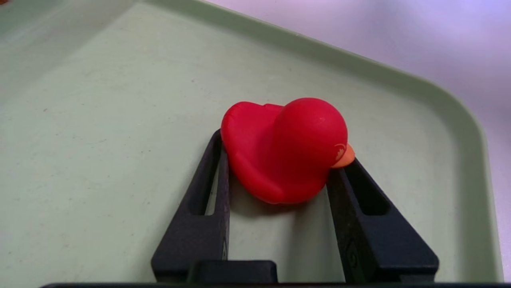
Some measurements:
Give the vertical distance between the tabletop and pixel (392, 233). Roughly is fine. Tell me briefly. Pixel (392, 233) is 33 millimeters above the tabletop.
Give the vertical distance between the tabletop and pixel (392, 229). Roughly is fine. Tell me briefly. Measured up from the tabletop, pixel (392, 229) is at 32 millimeters.
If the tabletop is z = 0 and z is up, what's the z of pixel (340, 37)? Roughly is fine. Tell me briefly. Relative to the tabletop, the height of pixel (340, 37) is 0 millimeters.
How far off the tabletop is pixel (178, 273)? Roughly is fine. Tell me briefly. Relative to the tabletop, the height of pixel (178, 273) is 30 millimeters.
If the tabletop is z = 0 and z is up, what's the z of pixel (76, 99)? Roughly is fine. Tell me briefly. Pixel (76, 99) is 0 millimeters above the tabletop.
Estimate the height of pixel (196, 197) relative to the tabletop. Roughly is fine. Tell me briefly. Measured up from the tabletop, pixel (196, 197) is at 18 millimeters.
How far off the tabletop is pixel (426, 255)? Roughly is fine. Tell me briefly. Measured up from the tabletop, pixel (426, 255) is at 37 millimeters.
